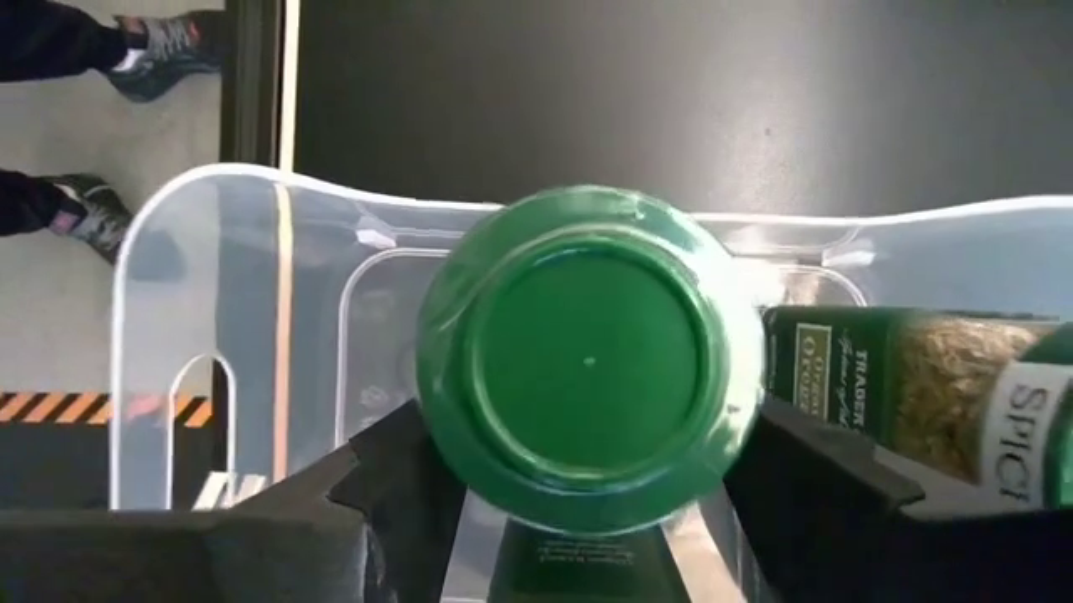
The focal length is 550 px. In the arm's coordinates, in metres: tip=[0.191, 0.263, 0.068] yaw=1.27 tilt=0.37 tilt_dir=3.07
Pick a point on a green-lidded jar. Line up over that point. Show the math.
Green-lidded jar: pixel (585, 359)
Going straight down, the gripper lands at: (594, 397)
Offset right in the image ≈ -0.002 m
Offset up in the image ≈ 0.012 m
Image right, in the arm's axes = (cos(yaw), sin(yaw)) = (cos(1.27), sin(1.27)) = (0.296, 0.955)
Image up, in the arm's axes = (-sin(yaw), cos(yaw)) = (-0.955, 0.296)
Move = offset right × image right + offset up × image up = -0.002 × (0.296, 0.955) + 0.012 × (-0.955, 0.296) = (-0.012, 0.002) m
Goal = tip + move = (0.191, 0.263) + (-0.012, 0.002) = (0.179, 0.265) m
Distance to move = √((-0.012)² + 0.002²) = 0.012 m
Lined up before the move (within 0.02 m)? 0.012 < 0.02, so yes
